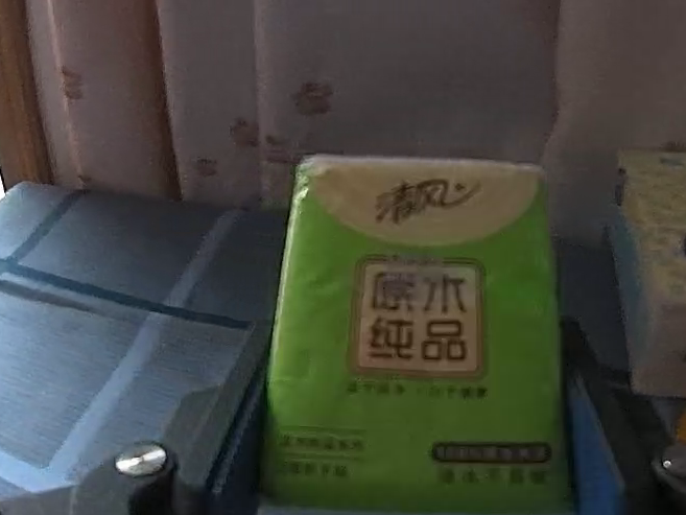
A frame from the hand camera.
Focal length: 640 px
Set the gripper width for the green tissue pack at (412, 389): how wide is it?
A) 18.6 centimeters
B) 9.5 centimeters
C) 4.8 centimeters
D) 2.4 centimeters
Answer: C
